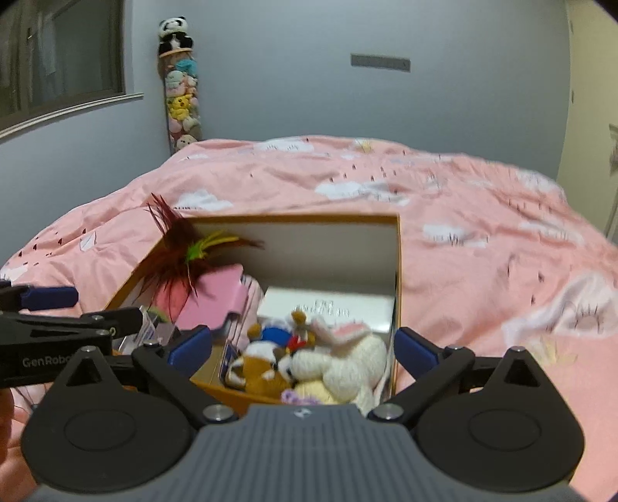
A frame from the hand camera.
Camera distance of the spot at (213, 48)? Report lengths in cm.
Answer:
175.3 cm
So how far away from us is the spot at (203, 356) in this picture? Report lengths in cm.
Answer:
11.7 cm
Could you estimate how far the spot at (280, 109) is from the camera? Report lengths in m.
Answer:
1.977 m
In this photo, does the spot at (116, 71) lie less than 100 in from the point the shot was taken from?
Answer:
Yes
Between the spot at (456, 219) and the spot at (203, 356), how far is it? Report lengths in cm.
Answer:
65.9 cm
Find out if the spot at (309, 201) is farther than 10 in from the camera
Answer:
Yes
